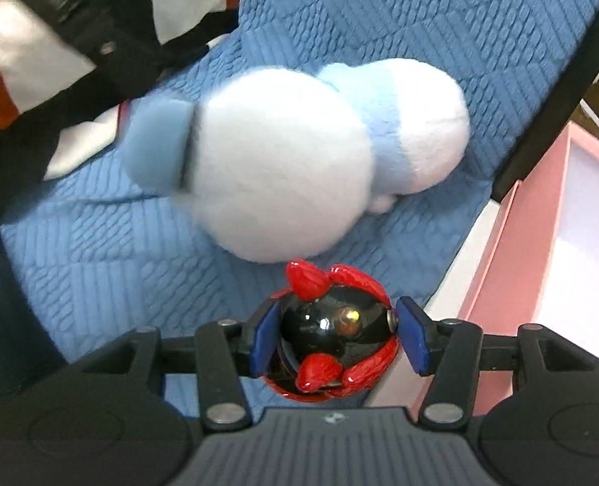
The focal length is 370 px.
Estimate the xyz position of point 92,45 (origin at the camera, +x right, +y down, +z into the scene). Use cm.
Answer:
(-20.1, -18.0, 27.7)

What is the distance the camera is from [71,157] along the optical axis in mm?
299

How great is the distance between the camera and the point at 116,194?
0.298 metres

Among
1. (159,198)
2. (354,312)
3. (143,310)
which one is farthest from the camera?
(159,198)

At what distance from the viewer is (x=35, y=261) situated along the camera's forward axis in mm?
264

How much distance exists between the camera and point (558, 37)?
0.202m

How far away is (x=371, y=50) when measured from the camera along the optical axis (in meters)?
0.321

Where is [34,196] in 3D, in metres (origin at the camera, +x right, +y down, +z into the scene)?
(-0.254, -0.038, 0.288)

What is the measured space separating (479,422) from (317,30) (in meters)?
0.388

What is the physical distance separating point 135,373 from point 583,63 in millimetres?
326

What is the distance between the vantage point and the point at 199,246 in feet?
0.929

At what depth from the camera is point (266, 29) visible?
1.243 feet

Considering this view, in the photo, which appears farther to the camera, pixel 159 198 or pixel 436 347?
pixel 159 198

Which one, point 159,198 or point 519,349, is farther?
point 159,198

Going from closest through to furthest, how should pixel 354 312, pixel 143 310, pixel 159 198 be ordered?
pixel 354 312
pixel 143 310
pixel 159 198

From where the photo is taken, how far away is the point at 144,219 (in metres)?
0.291

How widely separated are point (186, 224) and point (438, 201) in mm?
211

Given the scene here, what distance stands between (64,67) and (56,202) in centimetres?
12.6

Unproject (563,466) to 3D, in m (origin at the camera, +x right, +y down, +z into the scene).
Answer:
(0.038, 0.035, 0.037)

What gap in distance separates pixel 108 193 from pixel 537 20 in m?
0.387

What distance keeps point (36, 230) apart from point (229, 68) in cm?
27.3

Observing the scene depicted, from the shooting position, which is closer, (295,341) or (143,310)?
(295,341)

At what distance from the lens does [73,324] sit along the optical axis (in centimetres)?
24.5
